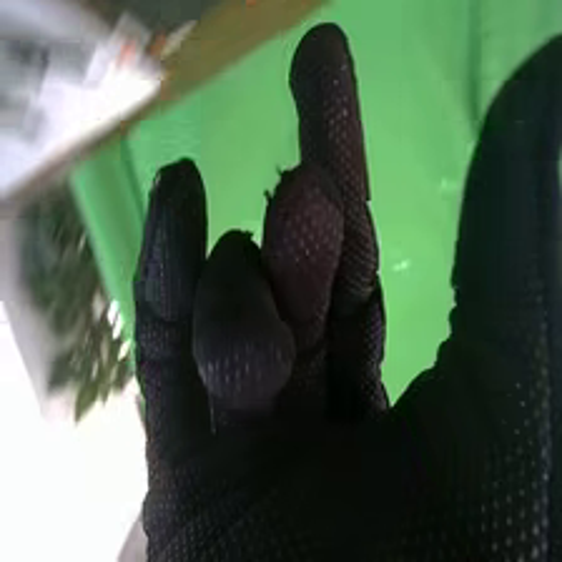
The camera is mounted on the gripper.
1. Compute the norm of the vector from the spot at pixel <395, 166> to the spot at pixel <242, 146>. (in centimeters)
61.6 centimeters.
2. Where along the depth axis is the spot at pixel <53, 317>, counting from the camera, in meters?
2.546 meters.
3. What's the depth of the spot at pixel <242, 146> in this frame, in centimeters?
120.7 centimeters.
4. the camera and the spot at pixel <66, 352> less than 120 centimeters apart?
No.
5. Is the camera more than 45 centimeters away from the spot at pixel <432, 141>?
Yes.
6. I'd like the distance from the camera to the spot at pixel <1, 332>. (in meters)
2.296 meters.
